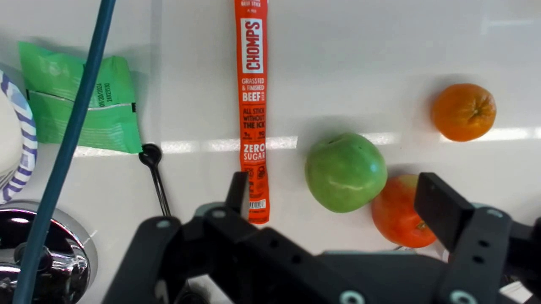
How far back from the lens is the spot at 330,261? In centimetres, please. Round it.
The camera is 9 centimetres from the spot at 330,261.
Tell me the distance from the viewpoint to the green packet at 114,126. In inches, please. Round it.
It's 11 inches away.
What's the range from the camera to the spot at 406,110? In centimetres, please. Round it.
It's roughly 31 centimetres from the lens.
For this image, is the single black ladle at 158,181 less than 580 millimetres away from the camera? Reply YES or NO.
YES
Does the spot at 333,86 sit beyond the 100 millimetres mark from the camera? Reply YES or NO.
YES
